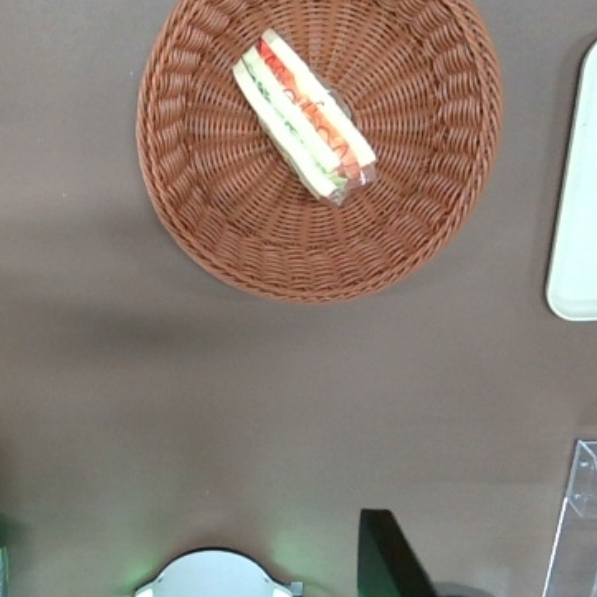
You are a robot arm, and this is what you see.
[INFO] reddish-brown wicker basket position in the image: x=202, y=220
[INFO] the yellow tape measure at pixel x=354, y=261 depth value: No yellow tape measure visible
[INFO] sandwich position in the image: x=305, y=116
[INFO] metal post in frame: 0
